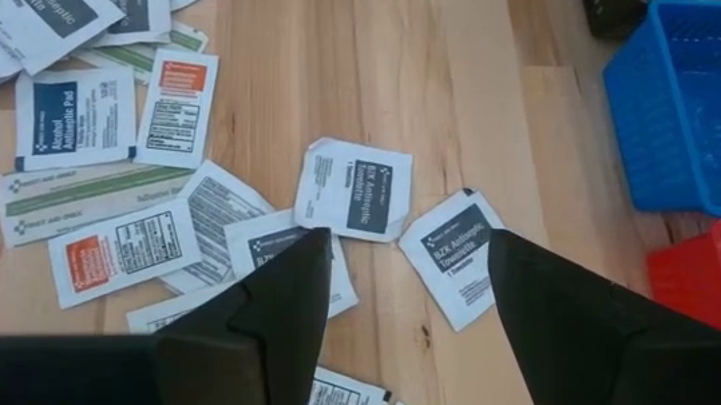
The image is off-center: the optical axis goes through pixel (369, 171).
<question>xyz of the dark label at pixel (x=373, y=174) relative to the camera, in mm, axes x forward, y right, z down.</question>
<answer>(227, 2, 2)</answer>
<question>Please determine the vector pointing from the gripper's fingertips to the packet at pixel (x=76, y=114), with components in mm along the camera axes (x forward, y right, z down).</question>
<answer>(99, -152, -46)</answer>
